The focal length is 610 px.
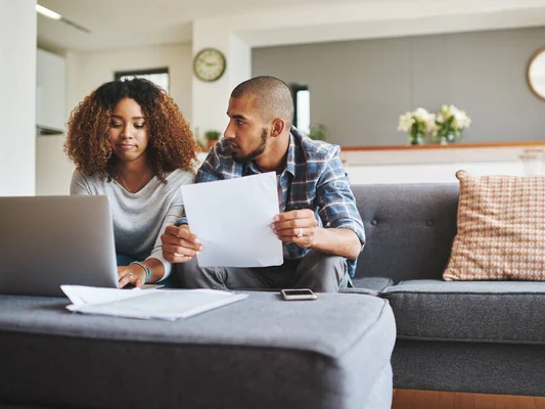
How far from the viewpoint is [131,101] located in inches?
79.6

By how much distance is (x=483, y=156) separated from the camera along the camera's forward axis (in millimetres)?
5637

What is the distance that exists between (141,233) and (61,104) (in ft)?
19.7

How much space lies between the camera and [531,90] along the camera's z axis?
6.03m

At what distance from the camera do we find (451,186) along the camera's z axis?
2.26 metres

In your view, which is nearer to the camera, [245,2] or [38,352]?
[38,352]

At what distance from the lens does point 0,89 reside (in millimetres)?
3345

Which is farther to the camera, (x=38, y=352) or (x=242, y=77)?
(x=242, y=77)

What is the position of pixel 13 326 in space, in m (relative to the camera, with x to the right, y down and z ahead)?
(-0.47, 0.22, 1.09)

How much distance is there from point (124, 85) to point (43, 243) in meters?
0.83

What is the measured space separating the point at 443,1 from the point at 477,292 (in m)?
4.71

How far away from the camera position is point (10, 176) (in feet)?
11.2

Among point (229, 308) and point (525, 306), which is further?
point (525, 306)

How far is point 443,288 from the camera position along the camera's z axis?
1.70 m

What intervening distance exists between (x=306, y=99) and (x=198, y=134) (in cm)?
125

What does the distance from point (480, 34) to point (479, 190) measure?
15.1 feet

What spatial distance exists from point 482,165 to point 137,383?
4.53 meters

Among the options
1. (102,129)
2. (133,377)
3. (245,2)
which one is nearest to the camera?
(133,377)

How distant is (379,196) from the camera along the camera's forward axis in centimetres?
228

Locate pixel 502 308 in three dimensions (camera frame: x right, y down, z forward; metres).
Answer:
(0.61, 0.28, 1.61)

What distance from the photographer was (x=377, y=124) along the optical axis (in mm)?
6415

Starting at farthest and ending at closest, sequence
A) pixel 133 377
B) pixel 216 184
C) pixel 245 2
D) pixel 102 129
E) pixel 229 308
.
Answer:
pixel 245 2
pixel 102 129
pixel 216 184
pixel 229 308
pixel 133 377

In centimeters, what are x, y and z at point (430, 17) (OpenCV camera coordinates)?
(152, -179, 579)
